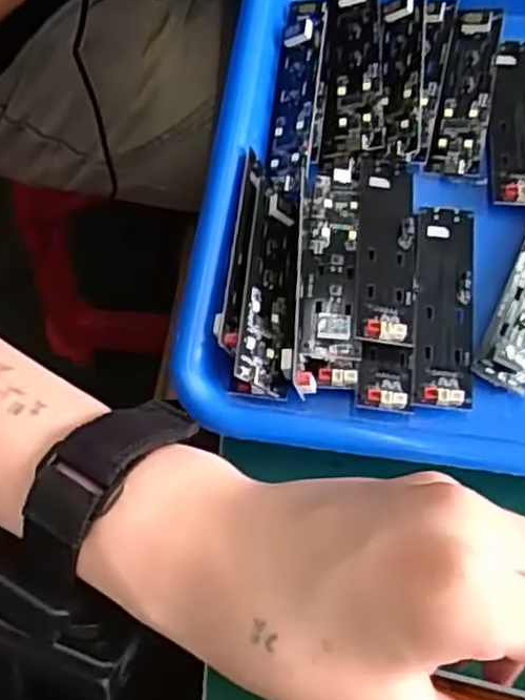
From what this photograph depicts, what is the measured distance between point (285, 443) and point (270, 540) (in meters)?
0.064

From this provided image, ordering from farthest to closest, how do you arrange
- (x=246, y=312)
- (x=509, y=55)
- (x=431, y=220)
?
(x=509, y=55)
(x=431, y=220)
(x=246, y=312)

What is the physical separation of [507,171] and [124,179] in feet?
1.198

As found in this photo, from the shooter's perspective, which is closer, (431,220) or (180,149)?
(431,220)

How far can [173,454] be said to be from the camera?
0.251 m

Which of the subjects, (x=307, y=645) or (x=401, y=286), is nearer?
(x=307, y=645)

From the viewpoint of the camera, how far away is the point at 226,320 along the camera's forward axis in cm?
30.1

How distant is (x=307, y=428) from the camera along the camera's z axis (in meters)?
0.282

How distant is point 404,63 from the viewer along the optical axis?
14.33 inches

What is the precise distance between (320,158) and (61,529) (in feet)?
0.671

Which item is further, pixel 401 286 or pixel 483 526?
pixel 401 286

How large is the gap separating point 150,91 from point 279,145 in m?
0.267

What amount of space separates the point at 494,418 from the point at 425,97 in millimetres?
151

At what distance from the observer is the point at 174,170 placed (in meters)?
0.606

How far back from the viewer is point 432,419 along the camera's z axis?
30.4cm

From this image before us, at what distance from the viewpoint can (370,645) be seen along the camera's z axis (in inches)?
7.90

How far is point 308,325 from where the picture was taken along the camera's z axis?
0.992 ft

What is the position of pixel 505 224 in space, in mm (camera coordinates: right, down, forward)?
(104, -54, 338)

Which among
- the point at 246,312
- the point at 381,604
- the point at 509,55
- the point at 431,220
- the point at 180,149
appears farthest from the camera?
the point at 180,149

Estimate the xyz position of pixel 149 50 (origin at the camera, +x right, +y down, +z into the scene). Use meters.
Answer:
(-0.084, -0.222, 0.580)

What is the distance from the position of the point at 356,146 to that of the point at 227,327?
0.360ft

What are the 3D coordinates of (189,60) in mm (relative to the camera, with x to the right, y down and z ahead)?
(-54, -213, 577)

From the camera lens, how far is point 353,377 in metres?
0.304
